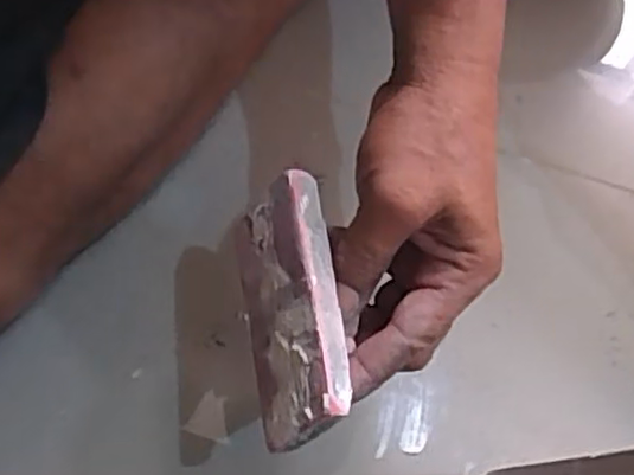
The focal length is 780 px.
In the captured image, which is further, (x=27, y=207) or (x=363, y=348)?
(x=27, y=207)

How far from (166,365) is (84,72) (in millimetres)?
181

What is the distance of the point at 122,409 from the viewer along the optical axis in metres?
0.472

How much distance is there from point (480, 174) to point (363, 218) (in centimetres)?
5.5

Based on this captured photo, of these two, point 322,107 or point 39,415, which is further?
point 322,107

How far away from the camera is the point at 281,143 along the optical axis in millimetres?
522

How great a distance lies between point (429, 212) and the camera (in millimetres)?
332

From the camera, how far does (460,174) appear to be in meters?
0.334

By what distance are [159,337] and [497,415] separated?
0.213 meters

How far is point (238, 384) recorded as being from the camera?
47.6cm

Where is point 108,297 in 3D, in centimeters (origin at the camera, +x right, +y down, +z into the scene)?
(-13.2, 3.8, 50.2)

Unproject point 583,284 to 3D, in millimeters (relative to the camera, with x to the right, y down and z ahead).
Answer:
(171, 30, 497)

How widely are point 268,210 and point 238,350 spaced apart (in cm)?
13.1

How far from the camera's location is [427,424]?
464 mm

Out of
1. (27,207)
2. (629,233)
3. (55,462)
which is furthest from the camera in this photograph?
(629,233)

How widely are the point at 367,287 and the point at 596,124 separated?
264 millimetres

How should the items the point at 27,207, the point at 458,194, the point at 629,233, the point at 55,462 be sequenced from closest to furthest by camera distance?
1. the point at 458,194
2. the point at 27,207
3. the point at 55,462
4. the point at 629,233

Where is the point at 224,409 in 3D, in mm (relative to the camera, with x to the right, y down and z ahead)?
(-55, 103, 471)

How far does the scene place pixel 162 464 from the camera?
1.508ft

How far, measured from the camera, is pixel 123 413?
0.470 m

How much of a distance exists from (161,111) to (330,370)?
0.197 m

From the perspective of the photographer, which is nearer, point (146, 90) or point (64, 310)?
point (146, 90)

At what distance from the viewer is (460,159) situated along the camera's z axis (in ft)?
1.098
